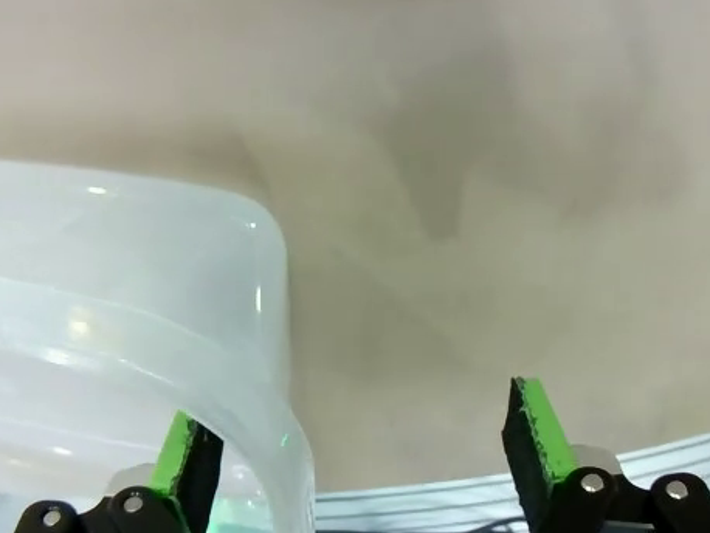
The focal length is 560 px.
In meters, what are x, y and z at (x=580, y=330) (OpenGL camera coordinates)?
(0.082, -0.023, -0.192)

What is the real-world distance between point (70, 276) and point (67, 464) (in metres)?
0.11

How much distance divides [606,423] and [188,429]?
0.18 metres

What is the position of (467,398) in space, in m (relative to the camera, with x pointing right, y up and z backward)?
(0.044, -0.051, -0.212)

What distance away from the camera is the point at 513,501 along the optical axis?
1.534 feet

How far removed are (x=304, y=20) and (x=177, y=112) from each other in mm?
47

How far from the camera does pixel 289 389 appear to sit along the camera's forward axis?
213 mm

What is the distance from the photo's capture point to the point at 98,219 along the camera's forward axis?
17.5 cm

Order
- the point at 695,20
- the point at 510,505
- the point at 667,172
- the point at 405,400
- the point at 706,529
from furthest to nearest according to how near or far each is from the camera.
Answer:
the point at 510,505 > the point at 405,400 > the point at 667,172 > the point at 695,20 > the point at 706,529

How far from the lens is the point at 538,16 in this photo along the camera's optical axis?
137mm

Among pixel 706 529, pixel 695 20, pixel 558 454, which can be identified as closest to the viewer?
pixel 706 529

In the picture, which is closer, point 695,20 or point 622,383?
point 695,20

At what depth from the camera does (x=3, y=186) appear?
16.8cm

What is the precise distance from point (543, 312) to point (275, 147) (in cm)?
10.6

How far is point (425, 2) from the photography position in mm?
137

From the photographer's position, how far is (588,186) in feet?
0.53

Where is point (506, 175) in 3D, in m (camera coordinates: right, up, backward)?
(0.045, 0.027, -0.162)

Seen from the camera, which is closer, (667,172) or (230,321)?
(667,172)

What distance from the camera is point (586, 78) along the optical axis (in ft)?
0.47

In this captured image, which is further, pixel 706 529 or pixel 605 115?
pixel 605 115

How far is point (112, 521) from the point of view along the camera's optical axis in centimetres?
9.0

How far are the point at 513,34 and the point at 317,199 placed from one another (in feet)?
0.25
